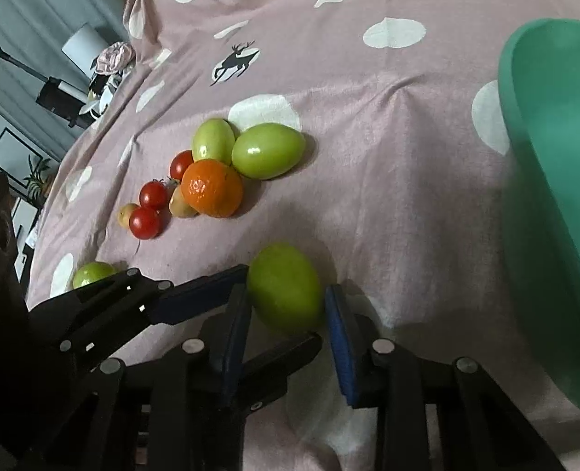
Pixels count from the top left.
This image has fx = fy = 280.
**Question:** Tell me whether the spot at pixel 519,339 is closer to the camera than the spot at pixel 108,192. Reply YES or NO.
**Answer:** YES

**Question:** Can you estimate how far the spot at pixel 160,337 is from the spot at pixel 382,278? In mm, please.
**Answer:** 154 mm

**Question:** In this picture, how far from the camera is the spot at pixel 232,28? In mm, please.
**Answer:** 384 mm

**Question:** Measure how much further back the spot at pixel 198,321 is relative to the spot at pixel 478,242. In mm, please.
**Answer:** 54 mm

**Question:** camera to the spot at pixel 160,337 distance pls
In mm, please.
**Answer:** 173 mm

